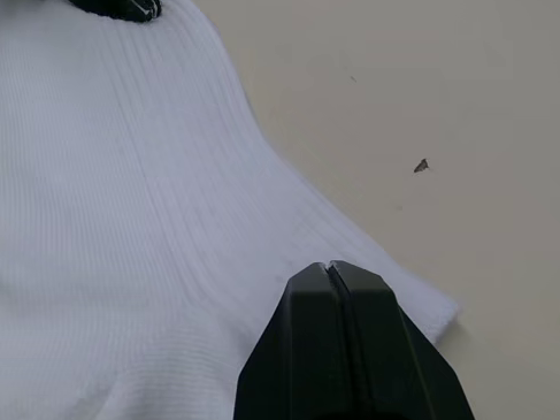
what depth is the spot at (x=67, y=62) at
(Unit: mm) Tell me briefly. Depth: 155 mm.
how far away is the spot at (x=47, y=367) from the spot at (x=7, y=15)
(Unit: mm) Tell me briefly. Approximately 142 mm.
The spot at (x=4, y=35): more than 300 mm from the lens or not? no
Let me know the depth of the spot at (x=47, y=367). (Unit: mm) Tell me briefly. I'd say 92 mm.
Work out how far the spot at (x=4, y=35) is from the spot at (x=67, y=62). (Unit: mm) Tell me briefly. Roughly 32 mm in a straight line.
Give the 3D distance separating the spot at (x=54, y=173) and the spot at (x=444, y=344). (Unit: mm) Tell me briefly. Roughly 110 mm in a straight line.
